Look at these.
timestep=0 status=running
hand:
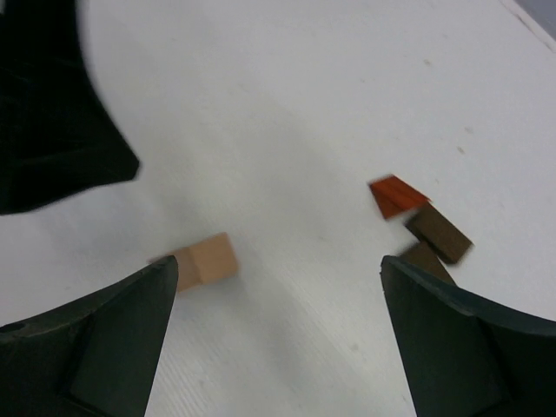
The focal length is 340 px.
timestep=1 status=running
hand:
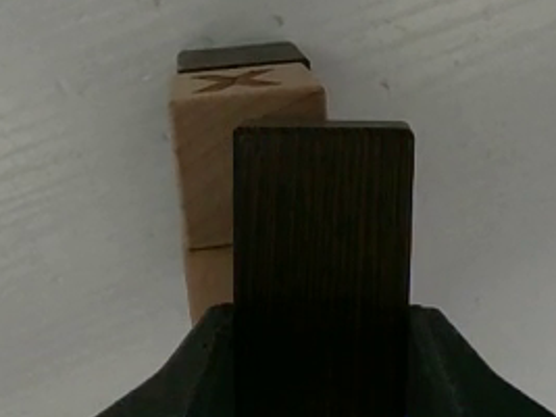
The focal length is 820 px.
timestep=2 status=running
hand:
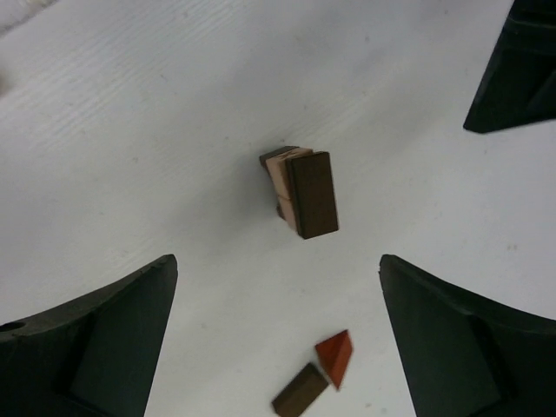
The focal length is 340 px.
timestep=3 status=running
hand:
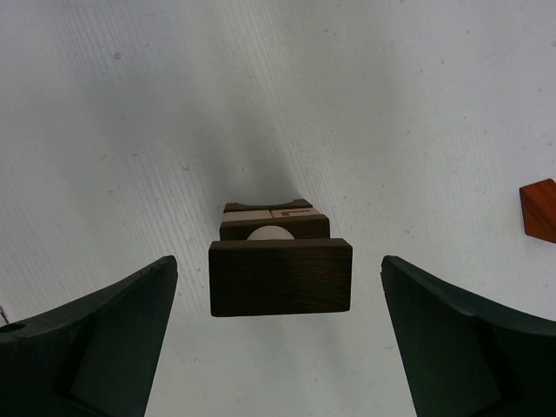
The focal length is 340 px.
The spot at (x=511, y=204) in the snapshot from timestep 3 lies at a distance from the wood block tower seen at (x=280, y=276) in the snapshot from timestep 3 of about 9 inches.
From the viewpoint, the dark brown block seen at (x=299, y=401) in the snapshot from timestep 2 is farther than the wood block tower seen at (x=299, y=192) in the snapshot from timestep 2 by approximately 4 inches.
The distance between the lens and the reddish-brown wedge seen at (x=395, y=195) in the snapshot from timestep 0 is 12 inches.
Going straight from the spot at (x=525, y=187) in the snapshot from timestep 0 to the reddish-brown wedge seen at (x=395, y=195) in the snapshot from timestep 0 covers 6 inches.
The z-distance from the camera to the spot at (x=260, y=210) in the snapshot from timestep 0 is 12 inches.
